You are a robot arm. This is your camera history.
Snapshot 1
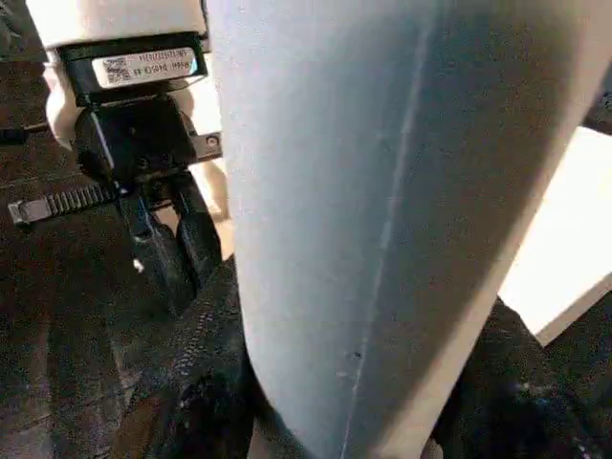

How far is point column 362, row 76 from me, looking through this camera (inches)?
1.6 in
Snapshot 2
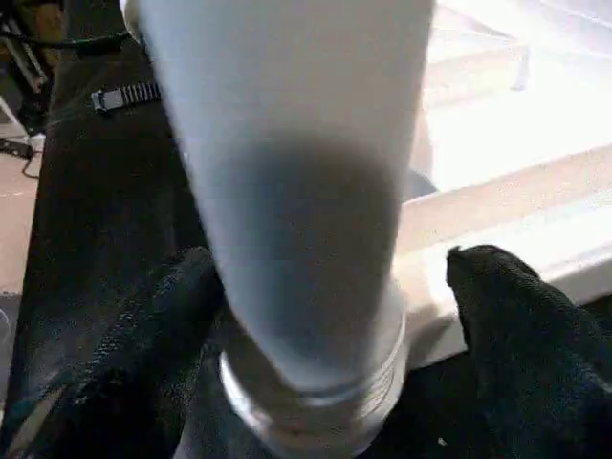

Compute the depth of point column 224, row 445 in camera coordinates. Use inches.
4.8 in
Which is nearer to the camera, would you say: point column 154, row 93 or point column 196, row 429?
point column 196, row 429
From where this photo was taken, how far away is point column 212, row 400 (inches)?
5.3 in
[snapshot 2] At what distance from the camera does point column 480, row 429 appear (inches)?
4.8 in
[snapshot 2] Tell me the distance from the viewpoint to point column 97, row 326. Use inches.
6.0 in
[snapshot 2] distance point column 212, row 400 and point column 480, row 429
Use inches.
3.6 in
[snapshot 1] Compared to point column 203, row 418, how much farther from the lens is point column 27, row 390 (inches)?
8.5 in
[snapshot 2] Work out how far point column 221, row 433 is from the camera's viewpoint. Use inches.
4.9 in
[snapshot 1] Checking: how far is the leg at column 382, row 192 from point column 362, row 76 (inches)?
0.5 in
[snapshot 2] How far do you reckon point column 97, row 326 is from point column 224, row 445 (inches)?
2.9 in
